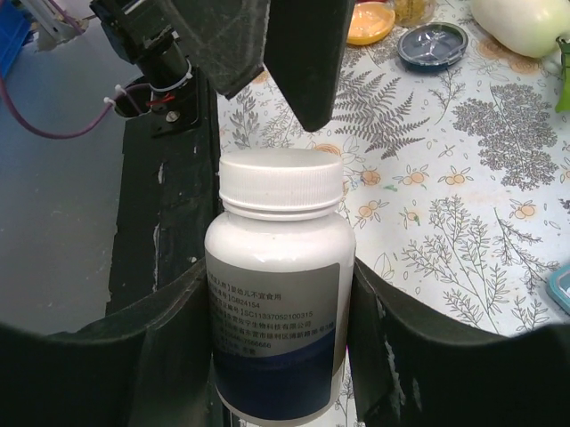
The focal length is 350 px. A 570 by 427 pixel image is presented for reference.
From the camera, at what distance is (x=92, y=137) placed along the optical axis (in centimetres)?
49.7

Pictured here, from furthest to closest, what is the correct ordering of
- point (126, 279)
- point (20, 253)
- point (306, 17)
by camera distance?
1. point (20, 253)
2. point (126, 279)
3. point (306, 17)

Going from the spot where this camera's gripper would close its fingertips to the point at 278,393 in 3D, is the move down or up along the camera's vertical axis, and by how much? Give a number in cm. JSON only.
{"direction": "down", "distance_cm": 3.7}

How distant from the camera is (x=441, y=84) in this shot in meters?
0.38

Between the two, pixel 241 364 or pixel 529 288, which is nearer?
pixel 241 364

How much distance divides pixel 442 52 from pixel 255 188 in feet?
1.27

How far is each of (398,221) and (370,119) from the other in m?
0.13

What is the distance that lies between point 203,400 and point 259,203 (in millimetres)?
70

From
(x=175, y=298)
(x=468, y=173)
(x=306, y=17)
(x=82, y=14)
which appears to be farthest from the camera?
(x=82, y=14)

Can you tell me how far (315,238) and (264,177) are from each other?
0.02 meters

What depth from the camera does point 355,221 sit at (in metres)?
0.33

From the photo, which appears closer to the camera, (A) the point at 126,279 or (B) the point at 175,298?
(B) the point at 175,298

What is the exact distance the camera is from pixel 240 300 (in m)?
0.10

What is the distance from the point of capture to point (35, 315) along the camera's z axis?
1.207 ft

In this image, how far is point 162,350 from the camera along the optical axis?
0.255 feet

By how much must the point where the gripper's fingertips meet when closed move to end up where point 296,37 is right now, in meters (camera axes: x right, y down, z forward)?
(0.006, -0.101, 0.009)

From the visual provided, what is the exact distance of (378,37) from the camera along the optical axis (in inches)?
17.18

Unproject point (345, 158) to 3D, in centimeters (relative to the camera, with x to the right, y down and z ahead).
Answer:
(6.3, -6.1, 36.7)

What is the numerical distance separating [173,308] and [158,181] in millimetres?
358

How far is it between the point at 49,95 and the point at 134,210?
348 millimetres

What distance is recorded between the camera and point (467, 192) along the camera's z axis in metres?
0.32

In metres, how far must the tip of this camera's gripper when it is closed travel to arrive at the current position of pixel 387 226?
0.19

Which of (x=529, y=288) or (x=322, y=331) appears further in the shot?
(x=529, y=288)

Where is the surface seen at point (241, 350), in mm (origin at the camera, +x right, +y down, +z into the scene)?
(-13, 41, 108)

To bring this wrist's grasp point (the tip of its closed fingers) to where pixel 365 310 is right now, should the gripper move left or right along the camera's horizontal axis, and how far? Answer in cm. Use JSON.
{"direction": "right", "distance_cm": 2.5}

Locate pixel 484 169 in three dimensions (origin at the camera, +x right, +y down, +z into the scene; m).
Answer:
(0.185, -0.044, 0.321)

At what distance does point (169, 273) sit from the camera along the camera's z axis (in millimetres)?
351
